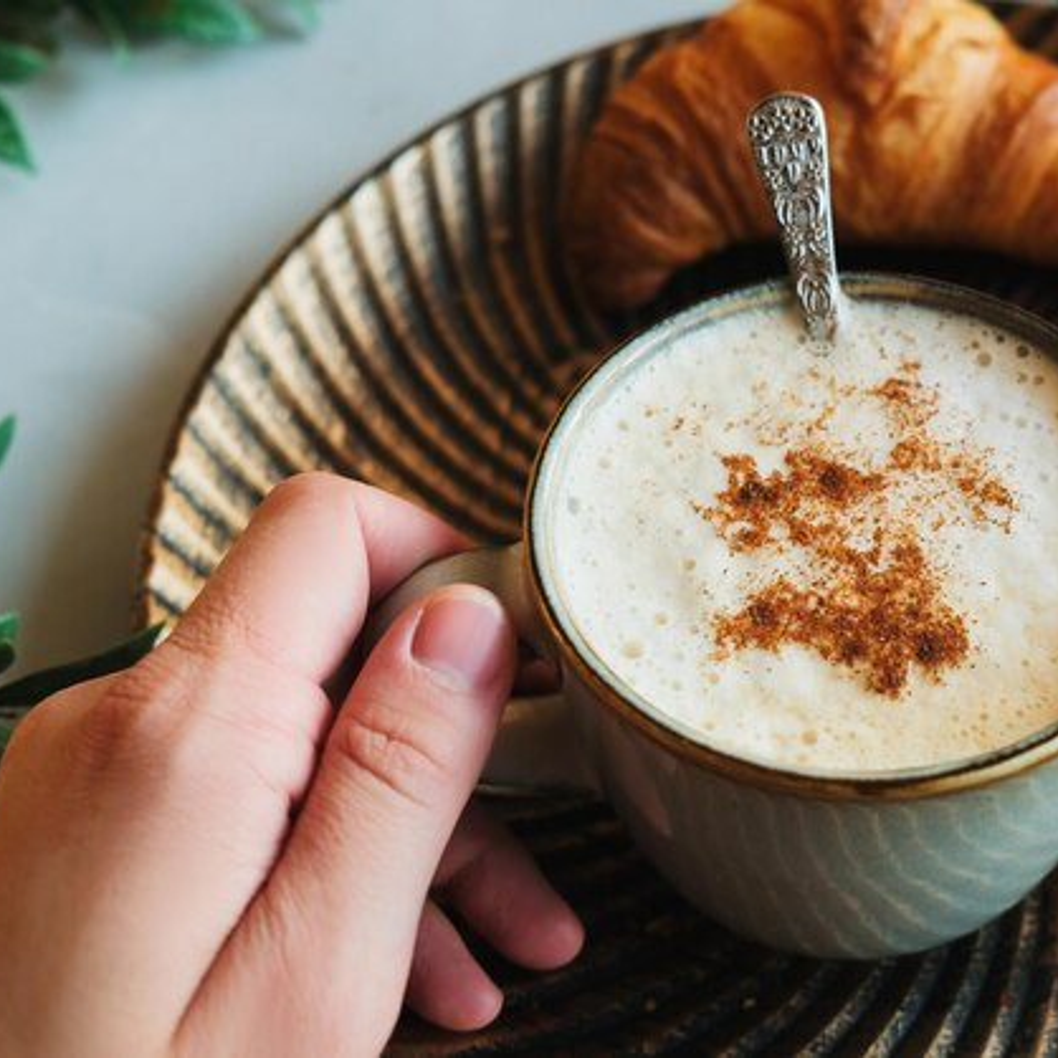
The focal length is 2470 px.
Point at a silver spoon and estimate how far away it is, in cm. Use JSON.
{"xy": [801, 201], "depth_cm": 37.2}
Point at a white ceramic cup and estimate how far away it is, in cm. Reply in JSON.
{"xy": [788, 813], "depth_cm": 32.3}
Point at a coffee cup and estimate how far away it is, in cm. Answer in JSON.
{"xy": [844, 608], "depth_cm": 34.4}
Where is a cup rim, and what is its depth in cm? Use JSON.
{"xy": [920, 773], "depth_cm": 31.6}
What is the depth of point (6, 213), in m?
0.494
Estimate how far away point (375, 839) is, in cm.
32.6
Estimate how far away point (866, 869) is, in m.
0.334
